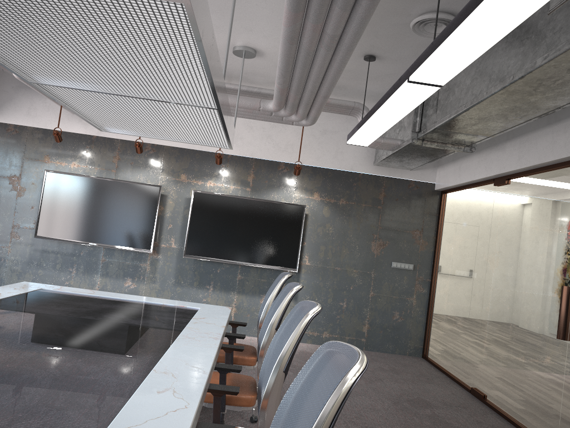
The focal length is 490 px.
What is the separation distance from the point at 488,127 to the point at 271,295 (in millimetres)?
2455

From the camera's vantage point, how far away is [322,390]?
4.15ft

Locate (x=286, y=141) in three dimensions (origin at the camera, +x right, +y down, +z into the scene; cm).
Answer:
(3, -105, 717)

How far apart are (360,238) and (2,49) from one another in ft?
17.3

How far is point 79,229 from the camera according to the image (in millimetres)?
6826

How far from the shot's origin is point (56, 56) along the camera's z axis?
2.83 meters

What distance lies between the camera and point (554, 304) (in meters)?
4.27

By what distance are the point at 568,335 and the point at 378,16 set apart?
9.95 ft

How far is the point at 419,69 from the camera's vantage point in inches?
106

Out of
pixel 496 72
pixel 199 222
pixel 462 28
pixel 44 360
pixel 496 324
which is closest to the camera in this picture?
pixel 462 28

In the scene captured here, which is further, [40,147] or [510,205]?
[40,147]

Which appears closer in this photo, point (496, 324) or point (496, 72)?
point (496, 72)

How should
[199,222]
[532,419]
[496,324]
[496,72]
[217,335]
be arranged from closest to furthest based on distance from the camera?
1. [217,335]
2. [496,72]
3. [532,419]
4. [496,324]
5. [199,222]

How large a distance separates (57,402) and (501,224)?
4.83 meters

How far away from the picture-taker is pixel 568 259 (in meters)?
4.16

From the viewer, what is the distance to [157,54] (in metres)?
2.59

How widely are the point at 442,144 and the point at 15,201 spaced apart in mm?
5726

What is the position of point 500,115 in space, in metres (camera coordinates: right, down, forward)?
(1.77, -0.81, 4.05)

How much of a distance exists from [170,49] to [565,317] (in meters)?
3.69

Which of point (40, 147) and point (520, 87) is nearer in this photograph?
point (520, 87)

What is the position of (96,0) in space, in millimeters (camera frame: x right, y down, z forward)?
(-772, -875, 2024)

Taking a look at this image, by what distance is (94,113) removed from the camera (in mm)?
4350

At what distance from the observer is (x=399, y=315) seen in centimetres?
716
